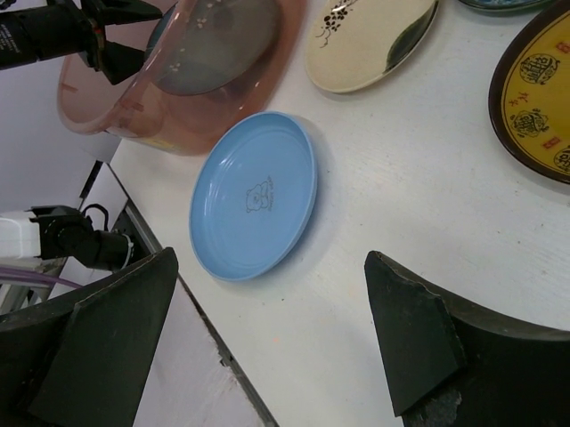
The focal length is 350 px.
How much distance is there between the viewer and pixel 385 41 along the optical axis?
35.1 centimetres

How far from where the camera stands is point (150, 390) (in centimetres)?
46.1

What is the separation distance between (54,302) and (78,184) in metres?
0.820

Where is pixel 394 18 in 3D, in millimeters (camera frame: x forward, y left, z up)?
(350, -111, 203)

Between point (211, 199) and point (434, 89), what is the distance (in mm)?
290

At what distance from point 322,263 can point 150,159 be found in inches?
17.24

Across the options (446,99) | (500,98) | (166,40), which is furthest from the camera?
(166,40)

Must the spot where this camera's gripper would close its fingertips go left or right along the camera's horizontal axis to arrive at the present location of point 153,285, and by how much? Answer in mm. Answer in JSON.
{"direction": "left", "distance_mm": 40}

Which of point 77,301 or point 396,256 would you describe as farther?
point 396,256

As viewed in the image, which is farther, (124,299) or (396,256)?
(396,256)

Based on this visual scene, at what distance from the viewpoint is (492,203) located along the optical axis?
25.2 centimetres

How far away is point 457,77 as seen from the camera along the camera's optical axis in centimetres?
29.4

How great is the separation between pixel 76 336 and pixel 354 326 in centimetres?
25.3

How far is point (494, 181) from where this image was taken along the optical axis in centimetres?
25.5

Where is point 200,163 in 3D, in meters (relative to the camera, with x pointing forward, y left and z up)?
(0.523, 0.127, 0.083)

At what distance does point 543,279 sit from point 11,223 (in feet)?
1.851

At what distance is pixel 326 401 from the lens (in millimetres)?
297

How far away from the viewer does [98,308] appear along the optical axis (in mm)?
87

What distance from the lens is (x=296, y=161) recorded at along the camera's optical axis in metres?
0.385

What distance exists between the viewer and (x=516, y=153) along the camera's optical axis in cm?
23.9

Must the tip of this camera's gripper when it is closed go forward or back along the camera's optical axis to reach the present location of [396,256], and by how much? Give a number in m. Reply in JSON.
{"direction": "forward", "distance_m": 0.140}

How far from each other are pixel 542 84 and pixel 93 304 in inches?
11.98

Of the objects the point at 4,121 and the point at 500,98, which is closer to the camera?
the point at 500,98

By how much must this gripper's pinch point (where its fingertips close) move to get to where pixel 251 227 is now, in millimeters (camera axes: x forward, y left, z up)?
(257, 33, 7)

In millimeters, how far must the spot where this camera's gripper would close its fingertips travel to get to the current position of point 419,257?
171

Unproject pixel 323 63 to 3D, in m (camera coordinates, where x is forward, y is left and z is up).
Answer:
(0.393, -0.044, 0.176)

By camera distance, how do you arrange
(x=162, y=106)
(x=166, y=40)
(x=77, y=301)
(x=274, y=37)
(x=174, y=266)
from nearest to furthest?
(x=77, y=301)
(x=174, y=266)
(x=166, y=40)
(x=162, y=106)
(x=274, y=37)
